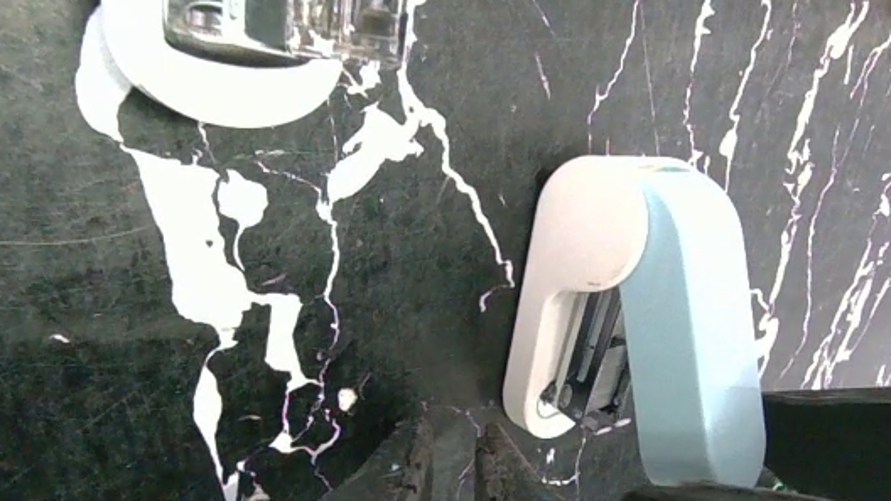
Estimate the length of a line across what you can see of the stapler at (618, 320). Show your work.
Physical size ≈ 4.6 cm
Opposite edges: (517, 318), (751, 323)
Size in pixels = √((751 - 517)² + (323 - 318)²) = 234 px
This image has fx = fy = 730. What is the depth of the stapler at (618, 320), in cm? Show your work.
Distance from the camera = focal length · physical size / size in pixels = 730 · 4.6 / 234 = 14.4 cm
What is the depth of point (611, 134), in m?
0.16
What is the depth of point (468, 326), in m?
0.15
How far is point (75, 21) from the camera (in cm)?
8.3
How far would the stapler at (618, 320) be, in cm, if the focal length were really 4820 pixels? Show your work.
Distance from the camera = focal length · physical size / size in pixels = 4820 · 4.6 / 234 = 94.8 cm
